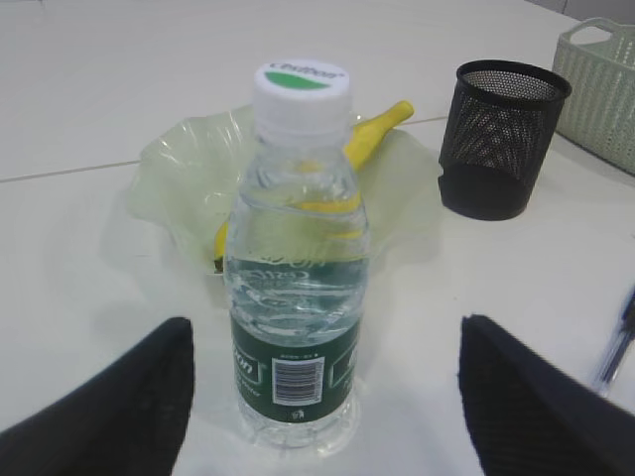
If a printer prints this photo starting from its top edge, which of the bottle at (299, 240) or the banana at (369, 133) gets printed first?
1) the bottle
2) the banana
2
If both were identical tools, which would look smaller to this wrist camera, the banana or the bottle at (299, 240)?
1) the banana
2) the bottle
1
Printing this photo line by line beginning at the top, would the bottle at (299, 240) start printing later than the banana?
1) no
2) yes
2
